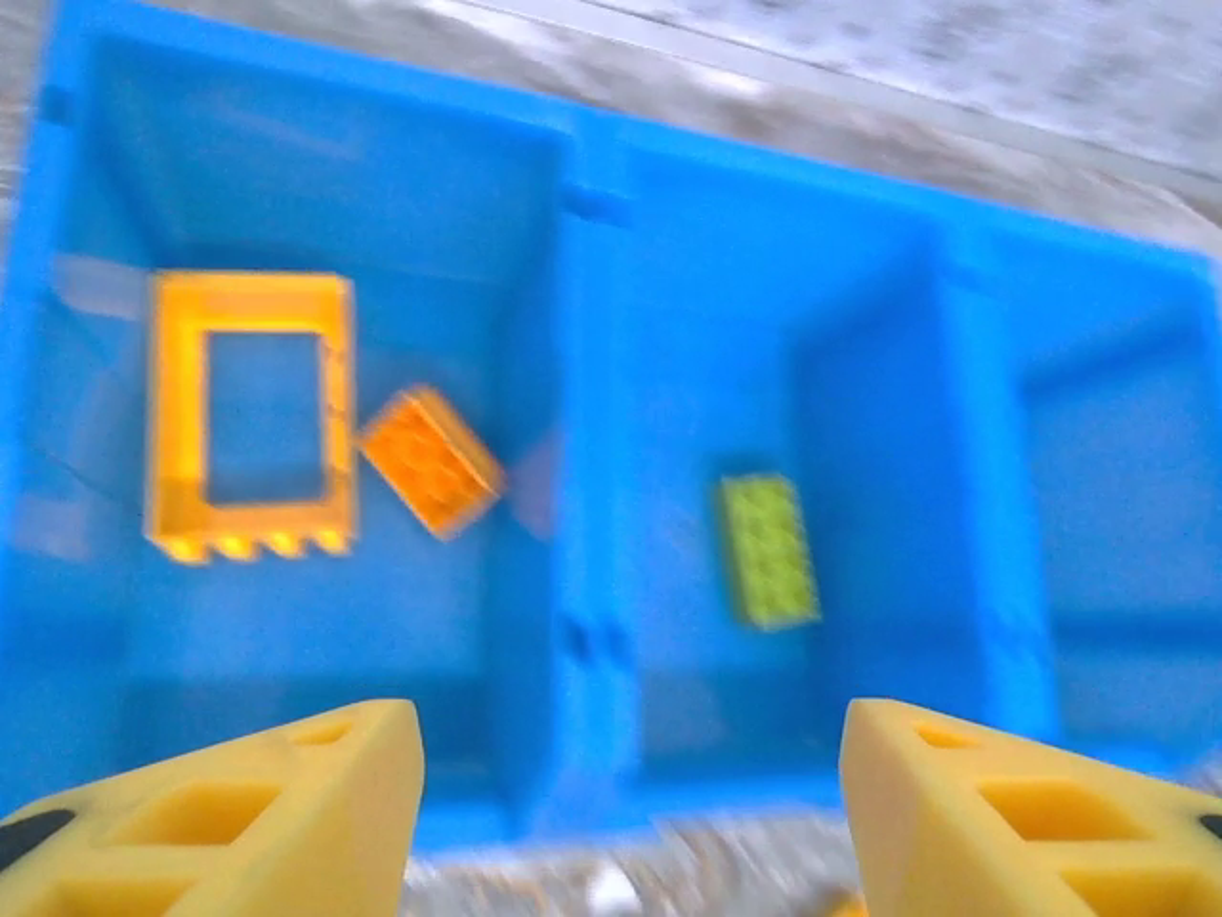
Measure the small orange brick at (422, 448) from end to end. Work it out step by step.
Physical span ~ 5.3 cm
Edges: (386, 406), (478, 514)
Apparent span = sqrt((478 - 386)**2 + (514 - 406)**2) = 142 px
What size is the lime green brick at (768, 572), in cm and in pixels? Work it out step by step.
Physical span ~ 6.8 cm
Edges: (754, 475), (777, 626)
Apparent span = sqrt((777 - 754)**2 + (626 - 475)**2) = 153 px
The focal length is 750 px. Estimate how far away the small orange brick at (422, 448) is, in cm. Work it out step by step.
Depth = focal length * physical span / apparent span = 750 * 5.3 / 142 = 28.0 cm
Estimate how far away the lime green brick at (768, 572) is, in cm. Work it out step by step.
Depth = focal length * physical span / apparent span = 750 * 6.8 / 153 = 33.3 cm
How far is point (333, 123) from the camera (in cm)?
23.4
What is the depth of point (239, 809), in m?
0.070
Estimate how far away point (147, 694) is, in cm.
26.1
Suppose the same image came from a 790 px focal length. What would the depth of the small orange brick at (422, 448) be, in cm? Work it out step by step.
Depth = focal length * physical span / apparent span = 790 * 5.3 / 142 = 29.5 cm
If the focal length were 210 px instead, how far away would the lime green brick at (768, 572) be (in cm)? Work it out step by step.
Depth = focal length * physical span / apparent span = 210 * 6.8 / 153 = 9.3 cm
